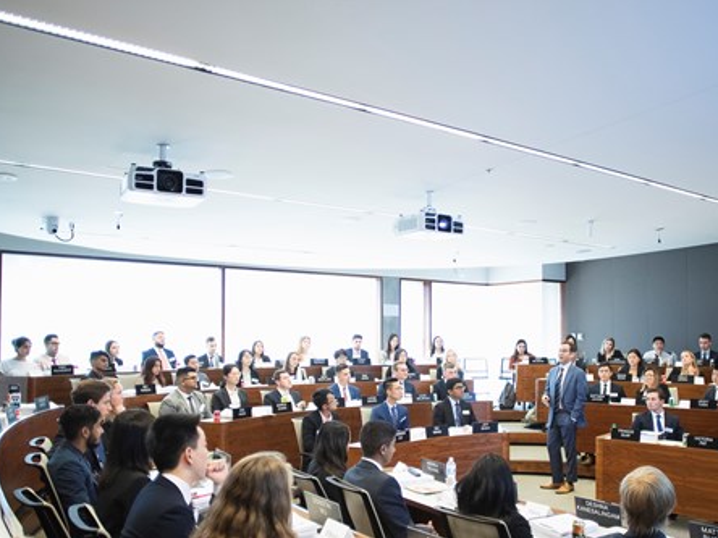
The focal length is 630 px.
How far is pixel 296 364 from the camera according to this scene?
9.60 m

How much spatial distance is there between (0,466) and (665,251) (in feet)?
39.2

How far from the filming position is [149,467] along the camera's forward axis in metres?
3.05

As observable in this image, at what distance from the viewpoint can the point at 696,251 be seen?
39.3ft

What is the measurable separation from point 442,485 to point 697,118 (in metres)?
3.25

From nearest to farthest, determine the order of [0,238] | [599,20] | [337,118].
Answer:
[599,20] → [337,118] → [0,238]

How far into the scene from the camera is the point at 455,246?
1101cm

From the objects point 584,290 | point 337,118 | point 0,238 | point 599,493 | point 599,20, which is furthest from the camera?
point 584,290

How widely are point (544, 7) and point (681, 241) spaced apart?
367 inches

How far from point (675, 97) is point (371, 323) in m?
11.3

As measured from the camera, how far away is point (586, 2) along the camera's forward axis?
3035 mm

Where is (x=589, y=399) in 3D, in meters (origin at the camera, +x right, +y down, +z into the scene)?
(2.76, 1.57, 7.27)

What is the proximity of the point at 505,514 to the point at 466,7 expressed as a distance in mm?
2403

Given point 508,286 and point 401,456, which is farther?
point 508,286

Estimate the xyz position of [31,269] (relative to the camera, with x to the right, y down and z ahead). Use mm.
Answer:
(-5507, 22, 11083)

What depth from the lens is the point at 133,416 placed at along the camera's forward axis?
10.1 ft

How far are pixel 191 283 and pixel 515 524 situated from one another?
430 inches

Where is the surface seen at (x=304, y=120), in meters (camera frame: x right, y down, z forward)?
(-0.39, -1.08, 4.72)

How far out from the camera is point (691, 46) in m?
3.44

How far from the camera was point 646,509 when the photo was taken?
87.7 inches

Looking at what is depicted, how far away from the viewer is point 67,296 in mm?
11409

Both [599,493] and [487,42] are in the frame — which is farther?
[599,493]

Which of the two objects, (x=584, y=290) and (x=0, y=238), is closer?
(x=0, y=238)
